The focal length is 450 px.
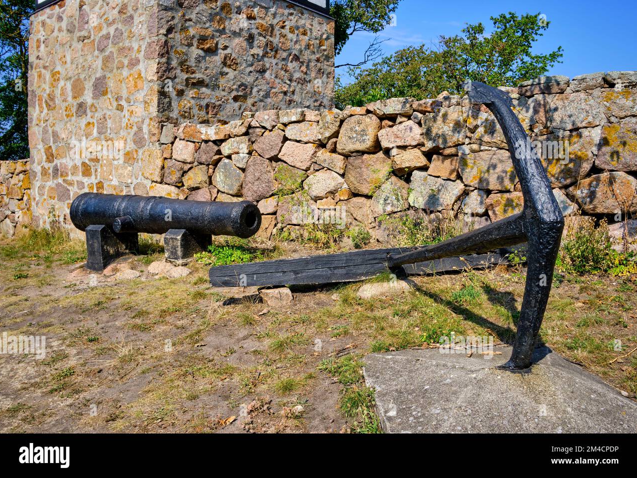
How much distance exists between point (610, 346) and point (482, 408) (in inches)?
58.0

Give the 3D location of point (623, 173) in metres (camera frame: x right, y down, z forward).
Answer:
(3.04, -0.65, 4.53)

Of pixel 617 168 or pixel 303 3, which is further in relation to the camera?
pixel 303 3

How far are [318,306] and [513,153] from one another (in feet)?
7.98

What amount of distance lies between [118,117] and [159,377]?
598 cm

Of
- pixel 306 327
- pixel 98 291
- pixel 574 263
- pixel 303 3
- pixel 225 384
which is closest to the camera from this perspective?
pixel 225 384

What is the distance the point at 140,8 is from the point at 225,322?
5.68 meters

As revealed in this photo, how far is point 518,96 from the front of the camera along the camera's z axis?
494cm

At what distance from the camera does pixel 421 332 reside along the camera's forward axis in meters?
3.42

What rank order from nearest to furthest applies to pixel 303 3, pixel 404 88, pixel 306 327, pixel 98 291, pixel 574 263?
pixel 306 327
pixel 574 263
pixel 98 291
pixel 303 3
pixel 404 88

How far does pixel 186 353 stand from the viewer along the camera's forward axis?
352cm

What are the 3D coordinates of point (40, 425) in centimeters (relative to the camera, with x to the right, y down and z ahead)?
(-162, 109, 265)

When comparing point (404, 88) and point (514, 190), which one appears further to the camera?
point (404, 88)

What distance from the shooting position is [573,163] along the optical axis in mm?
4706

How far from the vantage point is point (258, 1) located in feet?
26.5

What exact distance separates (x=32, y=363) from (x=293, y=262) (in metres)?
2.26

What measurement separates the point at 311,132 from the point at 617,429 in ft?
16.5

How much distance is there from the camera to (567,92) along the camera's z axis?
15.6ft

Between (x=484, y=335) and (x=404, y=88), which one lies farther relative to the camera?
(x=404, y=88)

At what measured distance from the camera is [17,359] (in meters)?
3.63

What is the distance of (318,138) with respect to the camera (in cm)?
622

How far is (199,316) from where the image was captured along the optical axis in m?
4.28

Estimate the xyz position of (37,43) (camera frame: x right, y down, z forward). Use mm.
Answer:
(-5847, -4055, 9441)
